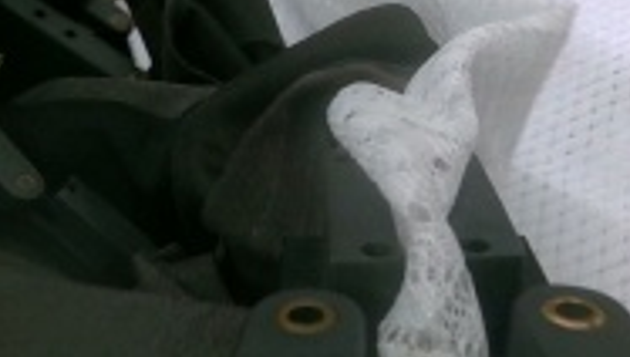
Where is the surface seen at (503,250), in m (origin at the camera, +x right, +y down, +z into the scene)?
(0.022, 0.008, 0.084)

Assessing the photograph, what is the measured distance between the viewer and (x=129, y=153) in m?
0.18

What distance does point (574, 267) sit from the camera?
0.22 meters

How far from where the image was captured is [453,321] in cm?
7.9

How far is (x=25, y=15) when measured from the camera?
0.684 feet

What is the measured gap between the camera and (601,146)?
23.8 cm

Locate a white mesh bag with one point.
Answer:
(422, 257)

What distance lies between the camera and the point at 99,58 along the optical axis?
21.7cm

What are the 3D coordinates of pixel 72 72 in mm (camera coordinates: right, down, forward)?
(-71, -31, 215)

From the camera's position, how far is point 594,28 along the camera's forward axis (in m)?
0.27

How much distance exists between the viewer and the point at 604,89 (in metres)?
0.25

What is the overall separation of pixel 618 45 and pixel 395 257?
0.693ft

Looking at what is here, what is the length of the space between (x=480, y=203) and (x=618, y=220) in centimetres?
14.8

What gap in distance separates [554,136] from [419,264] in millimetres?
176

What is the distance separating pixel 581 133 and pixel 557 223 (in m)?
0.04

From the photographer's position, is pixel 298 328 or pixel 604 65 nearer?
pixel 298 328
